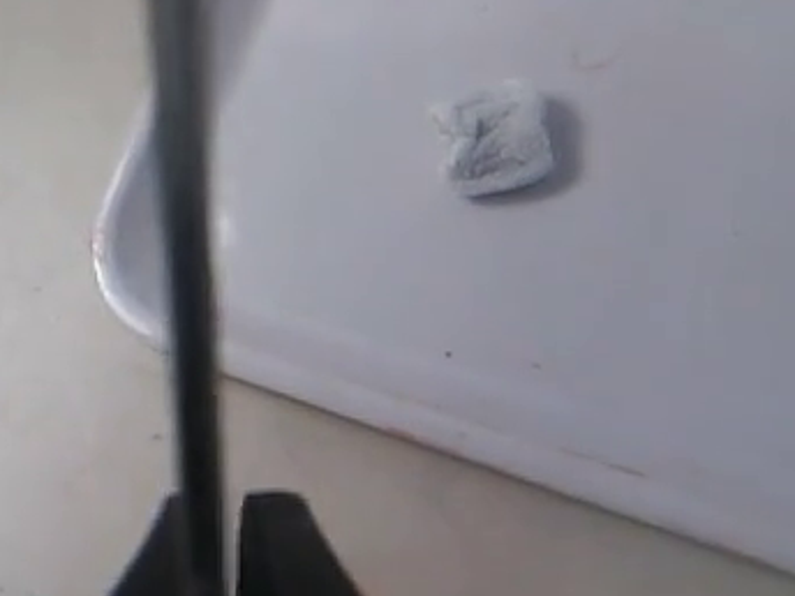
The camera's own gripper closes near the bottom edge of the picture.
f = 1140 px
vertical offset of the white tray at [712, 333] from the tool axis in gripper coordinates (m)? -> Down by 0.021 m
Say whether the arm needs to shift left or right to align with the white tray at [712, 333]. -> Right
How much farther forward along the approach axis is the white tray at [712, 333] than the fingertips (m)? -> 0.111 m
